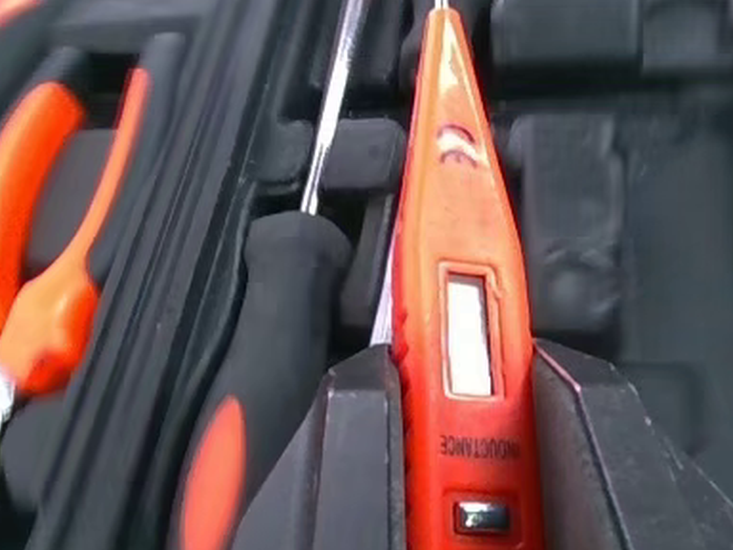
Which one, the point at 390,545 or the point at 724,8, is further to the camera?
the point at 724,8

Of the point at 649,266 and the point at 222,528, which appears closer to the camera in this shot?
the point at 222,528

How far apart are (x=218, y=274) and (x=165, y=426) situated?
1.39 inches

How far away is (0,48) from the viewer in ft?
0.73

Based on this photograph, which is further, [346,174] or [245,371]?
[346,174]

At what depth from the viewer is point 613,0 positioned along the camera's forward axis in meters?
0.18

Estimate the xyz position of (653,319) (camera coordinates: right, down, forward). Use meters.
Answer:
(0.058, 0.009, 0.149)

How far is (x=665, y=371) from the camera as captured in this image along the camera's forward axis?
0.468 feet

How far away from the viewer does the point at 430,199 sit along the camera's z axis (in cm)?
10.5

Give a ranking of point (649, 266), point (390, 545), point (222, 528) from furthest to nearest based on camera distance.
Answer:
point (649, 266) → point (222, 528) → point (390, 545)

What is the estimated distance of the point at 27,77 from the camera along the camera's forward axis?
0.22 metres

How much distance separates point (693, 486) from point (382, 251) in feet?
0.33

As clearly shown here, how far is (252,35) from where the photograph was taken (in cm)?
19.5

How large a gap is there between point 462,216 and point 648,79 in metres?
0.10

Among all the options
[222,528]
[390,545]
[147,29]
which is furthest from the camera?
[147,29]

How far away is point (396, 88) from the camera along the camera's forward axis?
0.626 ft

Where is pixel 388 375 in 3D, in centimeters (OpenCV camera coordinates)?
(0.3, 1.2, 8.6)

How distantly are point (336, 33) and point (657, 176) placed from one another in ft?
0.30

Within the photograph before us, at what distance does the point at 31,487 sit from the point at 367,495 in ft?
0.36

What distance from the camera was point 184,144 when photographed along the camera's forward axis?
17.9 cm

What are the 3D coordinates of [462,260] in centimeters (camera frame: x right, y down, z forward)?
(1.3, -0.2, 10.0)

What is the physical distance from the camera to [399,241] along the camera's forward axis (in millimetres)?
105

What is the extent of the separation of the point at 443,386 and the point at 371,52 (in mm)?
131
